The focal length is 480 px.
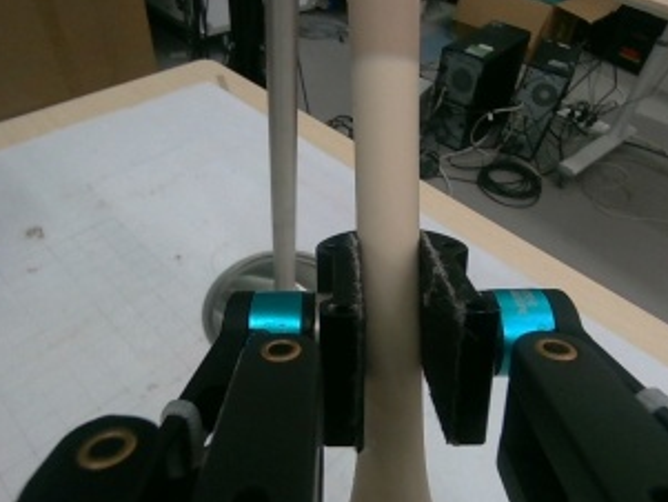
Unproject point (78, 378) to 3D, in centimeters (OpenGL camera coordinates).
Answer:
(-20.6, -10.3, -38.9)

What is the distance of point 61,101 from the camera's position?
1899 mm

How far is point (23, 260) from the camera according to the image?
0.474 m

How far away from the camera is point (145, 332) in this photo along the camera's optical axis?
1.393 feet

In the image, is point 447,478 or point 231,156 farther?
point 231,156

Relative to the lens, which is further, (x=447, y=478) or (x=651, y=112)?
(x=651, y=112)

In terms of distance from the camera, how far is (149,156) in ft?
2.003

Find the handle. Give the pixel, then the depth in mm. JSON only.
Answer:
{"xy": [389, 156], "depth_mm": 90}

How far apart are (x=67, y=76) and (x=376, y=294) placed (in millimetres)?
2154

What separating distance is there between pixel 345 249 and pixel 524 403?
0.045 meters

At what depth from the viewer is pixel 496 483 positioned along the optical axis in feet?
1.152

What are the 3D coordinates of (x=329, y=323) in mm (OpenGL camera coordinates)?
(-1, -11, -77)

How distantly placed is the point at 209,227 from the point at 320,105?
65.08 inches

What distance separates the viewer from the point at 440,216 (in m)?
0.562

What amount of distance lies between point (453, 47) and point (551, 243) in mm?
736

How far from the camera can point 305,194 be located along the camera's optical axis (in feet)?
1.886

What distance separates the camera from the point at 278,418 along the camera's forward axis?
0.055 m

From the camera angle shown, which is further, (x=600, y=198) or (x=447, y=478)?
(x=600, y=198)
